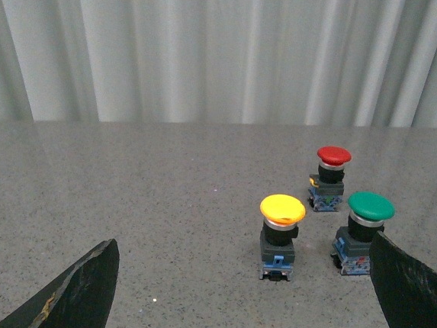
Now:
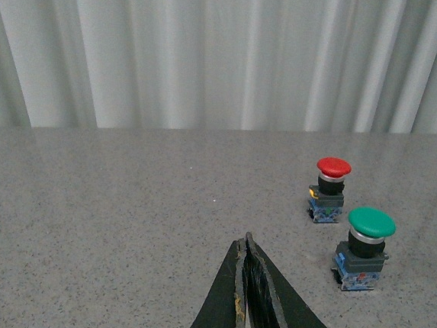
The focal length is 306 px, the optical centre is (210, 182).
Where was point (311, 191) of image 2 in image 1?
[311, 180]
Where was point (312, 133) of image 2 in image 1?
[312, 126]
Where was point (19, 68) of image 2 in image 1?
[22, 61]
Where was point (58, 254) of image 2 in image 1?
[61, 240]
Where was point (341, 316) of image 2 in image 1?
[340, 298]
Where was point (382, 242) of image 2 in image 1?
[381, 226]
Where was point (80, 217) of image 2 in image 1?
[82, 206]
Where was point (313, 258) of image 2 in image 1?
[314, 244]
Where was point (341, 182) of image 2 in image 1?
[341, 170]
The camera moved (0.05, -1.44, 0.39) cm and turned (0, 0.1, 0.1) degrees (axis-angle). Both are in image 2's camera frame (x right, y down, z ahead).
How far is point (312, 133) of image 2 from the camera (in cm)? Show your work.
In image 1: (312, 126)
Lens distortion: small
Corrected for the turn = (312, 126) rotated by (0, -0.1, -0.1) degrees = (311, 126)
Parallax in y = 126 − 133 = -7 px, too small to triangulate
Depth by eye ≈ 68.1 cm
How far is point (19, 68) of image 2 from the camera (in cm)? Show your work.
In image 1: (22, 61)
Lens distortion: small
Corrected for the turn = (22, 61) rotated by (0, -0.1, -0.1) degrees = (21, 61)
Parallax in y = 61 − 68 = -7 px, too small to triangulate
Depth by eye ≈ 62.9 cm
